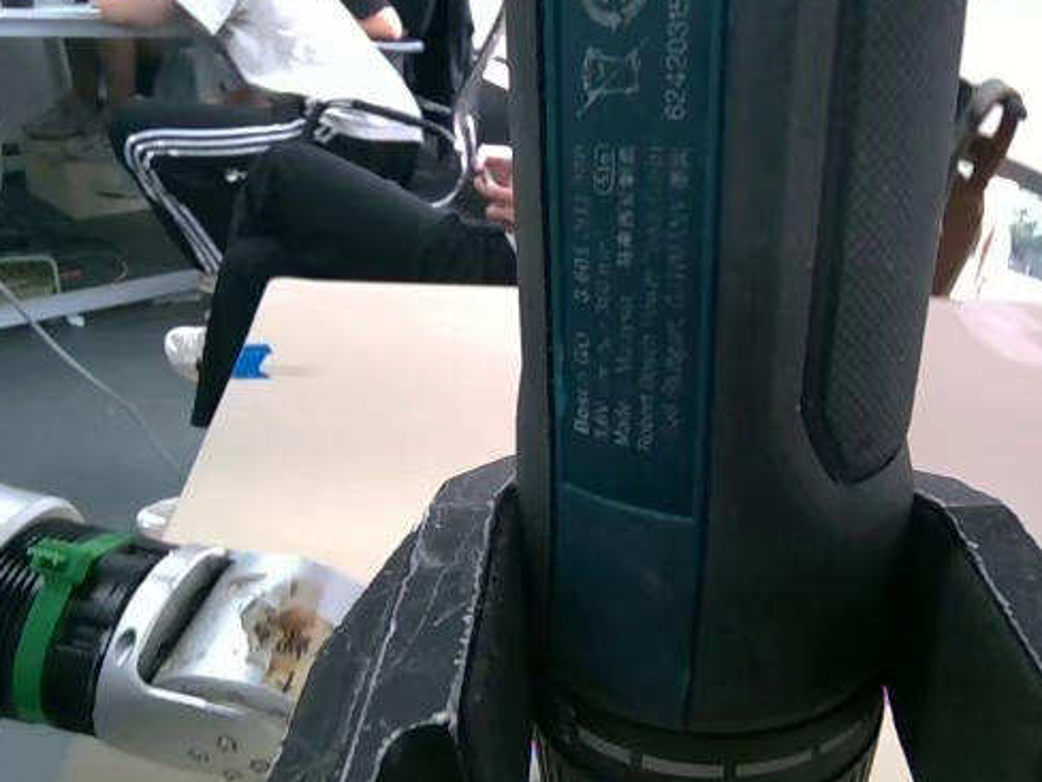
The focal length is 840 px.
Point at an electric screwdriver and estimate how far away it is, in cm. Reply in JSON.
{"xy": [737, 52], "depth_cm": 5.7}
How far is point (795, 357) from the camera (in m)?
0.063
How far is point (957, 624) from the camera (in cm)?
7.0
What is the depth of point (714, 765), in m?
0.075
